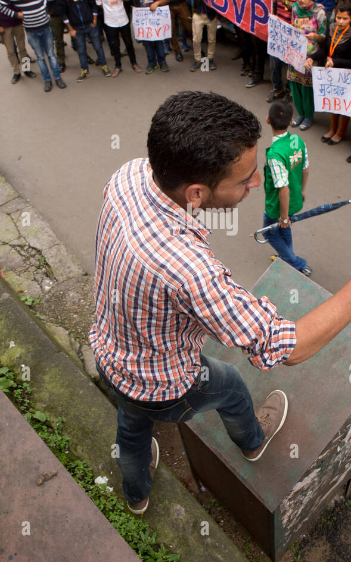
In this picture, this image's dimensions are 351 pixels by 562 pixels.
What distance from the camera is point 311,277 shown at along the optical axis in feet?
16.1

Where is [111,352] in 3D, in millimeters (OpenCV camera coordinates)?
(-265, 295, 2242)

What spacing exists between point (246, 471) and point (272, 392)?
16.8 inches

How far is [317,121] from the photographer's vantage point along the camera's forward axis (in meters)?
6.89

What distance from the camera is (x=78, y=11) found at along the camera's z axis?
7717mm

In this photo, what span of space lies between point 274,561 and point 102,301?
1.82 meters

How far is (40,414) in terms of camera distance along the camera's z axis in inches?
138

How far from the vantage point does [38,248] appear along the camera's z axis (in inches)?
212

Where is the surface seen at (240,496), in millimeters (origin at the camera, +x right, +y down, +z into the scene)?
(343, 1126, 2833)

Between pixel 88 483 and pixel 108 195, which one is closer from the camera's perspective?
pixel 108 195

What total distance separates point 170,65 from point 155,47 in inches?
16.4

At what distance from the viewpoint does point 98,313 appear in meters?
2.35

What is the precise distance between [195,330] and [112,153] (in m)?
5.22

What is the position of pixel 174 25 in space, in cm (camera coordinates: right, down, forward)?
(-1, -440, 887)

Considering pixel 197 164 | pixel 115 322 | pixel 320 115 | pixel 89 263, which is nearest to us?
pixel 197 164

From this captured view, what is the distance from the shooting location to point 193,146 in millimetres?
1697

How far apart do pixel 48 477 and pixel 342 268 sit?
324 cm

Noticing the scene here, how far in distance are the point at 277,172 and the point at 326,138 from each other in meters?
2.71

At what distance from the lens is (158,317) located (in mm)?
1932

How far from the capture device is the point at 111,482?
10.6 ft

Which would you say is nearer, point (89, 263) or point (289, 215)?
point (289, 215)

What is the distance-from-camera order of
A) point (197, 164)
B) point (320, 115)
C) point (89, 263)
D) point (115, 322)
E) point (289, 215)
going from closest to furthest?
point (197, 164) → point (115, 322) → point (289, 215) → point (89, 263) → point (320, 115)

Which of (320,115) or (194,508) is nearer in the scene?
(194,508)
